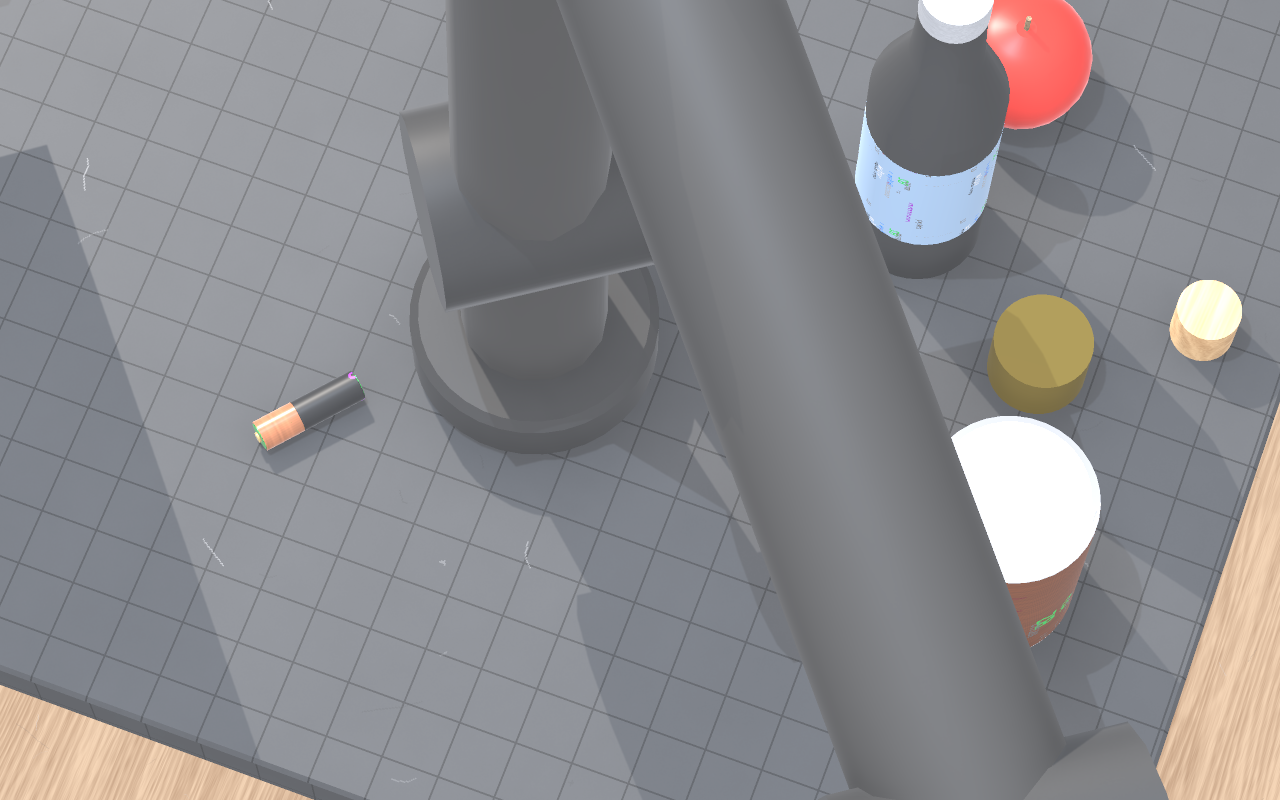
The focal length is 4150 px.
Prompt: Estimate how far pixel (x=283, y=439) lies from the bottle at pixel (x=932, y=138) in the physical scene. I need it in centimeters. Number only.
Response: 32

Prompt: Camera distance of the battery at pixel (x=308, y=410)? I need it in centimeters. Number only.
Response: 184

Prompt: Determine the distance from the cylinder at pixel (x=1040, y=354) to the battery at pixel (x=308, y=410). I need it in centimeters. Number only.
Response: 33

Prompt: Tell me the distance between pixel (x=10, y=338) and pixel (x=1272, y=217). I need it in centimeters. Number only.
Response: 58

